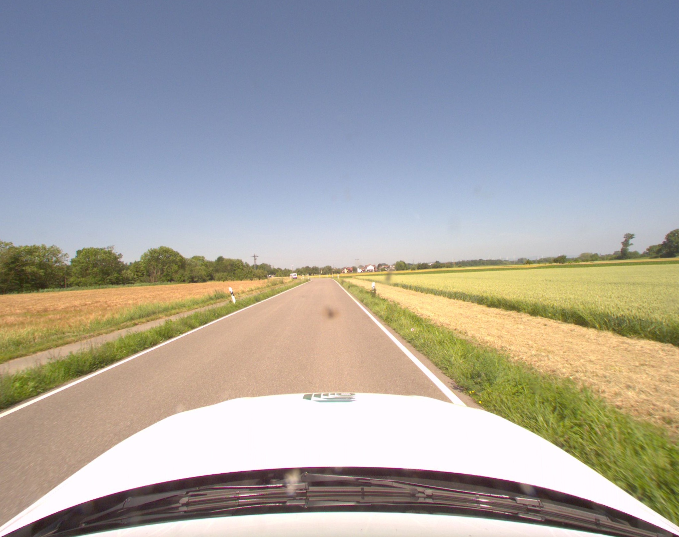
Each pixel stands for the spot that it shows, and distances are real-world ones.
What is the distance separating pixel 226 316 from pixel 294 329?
5.34 m

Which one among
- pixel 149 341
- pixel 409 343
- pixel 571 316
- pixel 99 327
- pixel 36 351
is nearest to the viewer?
pixel 409 343

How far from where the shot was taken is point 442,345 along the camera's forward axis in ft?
19.8

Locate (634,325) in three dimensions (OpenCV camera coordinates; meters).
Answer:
(7.75, 1.48, 8.87)

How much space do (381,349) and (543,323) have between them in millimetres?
7831

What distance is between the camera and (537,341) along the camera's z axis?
8.15 m

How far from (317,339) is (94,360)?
436 centimetres

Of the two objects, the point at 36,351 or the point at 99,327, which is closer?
the point at 36,351

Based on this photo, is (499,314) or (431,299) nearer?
(499,314)

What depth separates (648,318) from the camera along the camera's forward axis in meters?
8.58

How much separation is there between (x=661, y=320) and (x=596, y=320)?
1759 millimetres

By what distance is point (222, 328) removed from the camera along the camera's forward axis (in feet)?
31.3

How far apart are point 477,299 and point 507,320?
6.37 meters

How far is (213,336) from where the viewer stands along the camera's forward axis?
27.0 feet

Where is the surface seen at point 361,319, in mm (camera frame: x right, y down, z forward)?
(703, 1645, 10654)

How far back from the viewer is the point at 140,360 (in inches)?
248

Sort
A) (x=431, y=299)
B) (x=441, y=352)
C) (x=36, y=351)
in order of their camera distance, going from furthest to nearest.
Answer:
(x=431, y=299) → (x=36, y=351) → (x=441, y=352)

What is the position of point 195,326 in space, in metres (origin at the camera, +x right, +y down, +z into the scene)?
(-4.69, 1.83, 10.19)

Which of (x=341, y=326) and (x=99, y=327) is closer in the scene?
(x=341, y=326)

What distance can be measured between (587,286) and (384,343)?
2103cm

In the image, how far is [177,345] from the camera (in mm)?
7504

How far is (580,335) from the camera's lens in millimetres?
9299

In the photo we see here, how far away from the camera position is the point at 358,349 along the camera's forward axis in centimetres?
640
